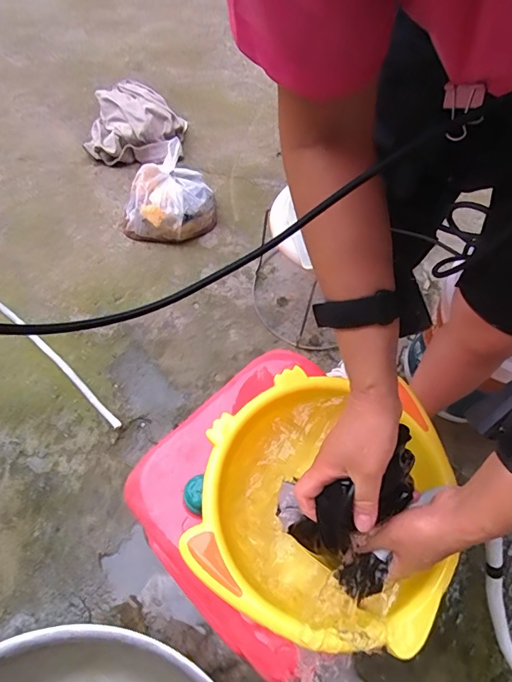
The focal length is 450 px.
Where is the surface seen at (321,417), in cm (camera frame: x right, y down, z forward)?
(7.7, 8.9, 52.2)

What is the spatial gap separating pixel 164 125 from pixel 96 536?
1173 millimetres

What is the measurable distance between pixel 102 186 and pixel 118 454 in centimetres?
81.9

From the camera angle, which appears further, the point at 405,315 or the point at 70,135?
the point at 70,135

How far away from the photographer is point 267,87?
1.575 m

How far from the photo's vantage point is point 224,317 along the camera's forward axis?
119.8 cm

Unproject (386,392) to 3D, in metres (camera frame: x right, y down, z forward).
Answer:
(0.106, 0.042, 0.362)

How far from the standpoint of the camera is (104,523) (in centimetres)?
95.3

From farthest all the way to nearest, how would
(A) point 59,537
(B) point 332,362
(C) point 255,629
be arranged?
(B) point 332,362 → (A) point 59,537 → (C) point 255,629

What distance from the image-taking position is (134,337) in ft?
3.788

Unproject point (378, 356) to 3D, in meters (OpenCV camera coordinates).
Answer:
(0.099, 0.012, 0.360)

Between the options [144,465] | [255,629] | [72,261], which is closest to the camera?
[255,629]

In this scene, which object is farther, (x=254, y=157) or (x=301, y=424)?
(x=254, y=157)

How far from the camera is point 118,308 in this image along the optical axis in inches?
46.90

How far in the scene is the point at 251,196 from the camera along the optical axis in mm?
1383

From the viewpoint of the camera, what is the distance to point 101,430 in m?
1.040

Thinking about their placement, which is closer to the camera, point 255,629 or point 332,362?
point 255,629

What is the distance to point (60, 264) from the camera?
1254 mm

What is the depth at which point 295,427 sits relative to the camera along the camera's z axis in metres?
0.518

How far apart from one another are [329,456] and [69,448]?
2.662 feet

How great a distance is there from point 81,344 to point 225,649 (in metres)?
0.751

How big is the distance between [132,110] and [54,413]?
0.948 m

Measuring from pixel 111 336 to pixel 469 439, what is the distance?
3.094ft
